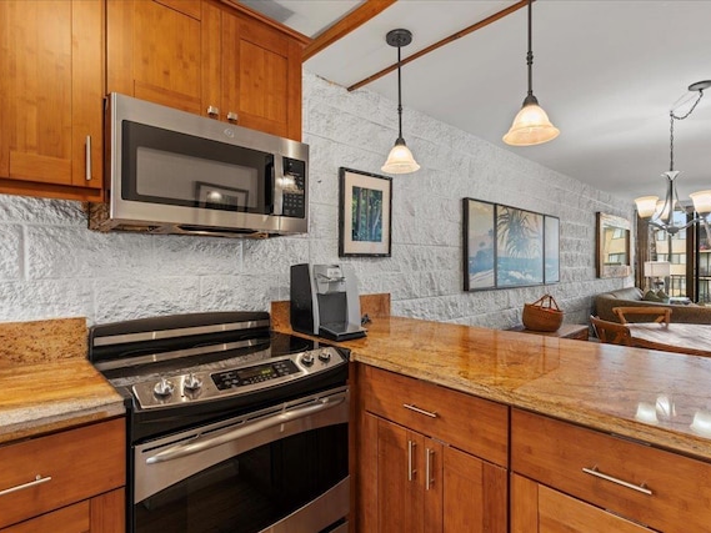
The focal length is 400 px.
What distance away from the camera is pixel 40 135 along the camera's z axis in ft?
3.80

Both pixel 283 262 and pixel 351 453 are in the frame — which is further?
pixel 283 262

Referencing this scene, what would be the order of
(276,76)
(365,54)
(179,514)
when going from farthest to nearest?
(365,54)
(276,76)
(179,514)

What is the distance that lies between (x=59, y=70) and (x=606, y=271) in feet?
19.9

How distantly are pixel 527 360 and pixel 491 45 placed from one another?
1.51m

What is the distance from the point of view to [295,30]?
5.71 ft

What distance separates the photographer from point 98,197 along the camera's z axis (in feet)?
4.16

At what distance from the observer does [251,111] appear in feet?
5.22

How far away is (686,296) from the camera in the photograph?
263 inches

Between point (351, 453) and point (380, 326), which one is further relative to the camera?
point (380, 326)

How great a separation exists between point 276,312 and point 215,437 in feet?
2.88

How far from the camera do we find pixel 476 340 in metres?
1.65

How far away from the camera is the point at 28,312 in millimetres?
1379

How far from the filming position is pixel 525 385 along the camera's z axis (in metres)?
1.06

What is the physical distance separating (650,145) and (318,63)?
3200 mm

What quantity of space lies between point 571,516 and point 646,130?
331cm

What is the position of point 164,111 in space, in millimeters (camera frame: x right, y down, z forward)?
(-619, -503, 1327)

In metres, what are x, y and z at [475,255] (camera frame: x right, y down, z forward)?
(0.95, -0.09, 3.16)

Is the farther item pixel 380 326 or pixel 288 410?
pixel 380 326

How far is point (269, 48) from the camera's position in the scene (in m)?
1.64

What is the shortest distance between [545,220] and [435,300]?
1.99m

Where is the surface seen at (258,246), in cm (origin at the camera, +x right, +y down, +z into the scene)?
(-46, -10, 194)

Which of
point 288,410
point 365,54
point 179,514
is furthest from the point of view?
point 365,54
